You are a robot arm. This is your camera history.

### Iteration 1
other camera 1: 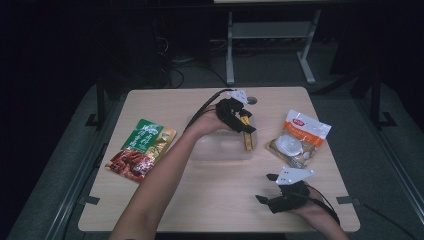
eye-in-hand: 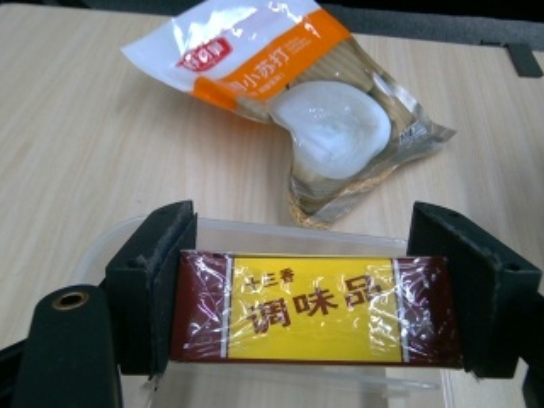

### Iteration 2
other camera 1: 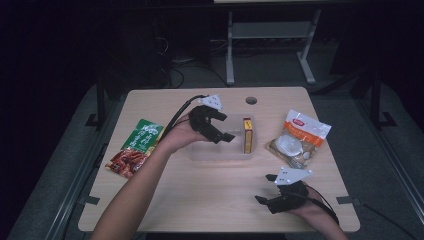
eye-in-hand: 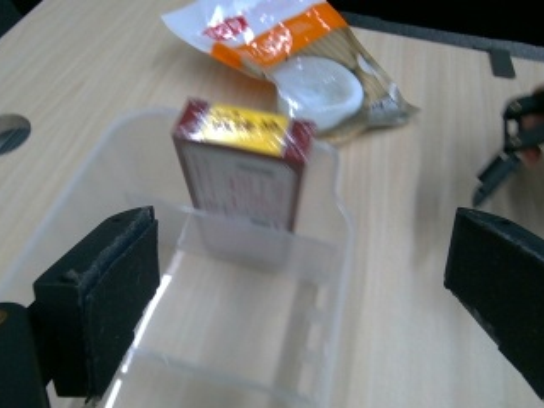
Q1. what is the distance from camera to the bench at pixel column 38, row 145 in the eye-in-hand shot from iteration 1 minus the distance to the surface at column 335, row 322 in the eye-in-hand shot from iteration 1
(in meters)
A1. Roughly 0.20 m farther from the camera.

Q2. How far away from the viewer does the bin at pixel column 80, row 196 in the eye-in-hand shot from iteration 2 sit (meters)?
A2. Its depth is about 0.19 m.

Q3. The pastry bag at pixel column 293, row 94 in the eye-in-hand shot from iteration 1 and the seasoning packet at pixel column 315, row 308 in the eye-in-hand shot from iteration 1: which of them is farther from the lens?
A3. The pastry bag is further.

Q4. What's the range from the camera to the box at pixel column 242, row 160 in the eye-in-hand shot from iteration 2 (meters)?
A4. Its depth is about 0.16 m.

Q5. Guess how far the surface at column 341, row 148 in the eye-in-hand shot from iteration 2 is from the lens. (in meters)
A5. It's about 0.32 m away.

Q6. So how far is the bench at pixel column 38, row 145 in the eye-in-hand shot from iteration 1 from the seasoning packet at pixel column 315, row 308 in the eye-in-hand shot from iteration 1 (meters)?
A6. I'd say 0.28 m.

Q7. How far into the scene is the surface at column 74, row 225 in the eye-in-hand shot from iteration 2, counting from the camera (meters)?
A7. 0.18 m.

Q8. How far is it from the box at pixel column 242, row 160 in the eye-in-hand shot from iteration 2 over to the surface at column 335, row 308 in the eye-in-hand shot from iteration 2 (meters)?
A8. About 0.10 m.

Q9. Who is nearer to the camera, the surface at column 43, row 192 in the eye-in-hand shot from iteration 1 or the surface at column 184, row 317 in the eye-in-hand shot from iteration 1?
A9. Should be the surface at column 184, row 317 in the eye-in-hand shot from iteration 1.

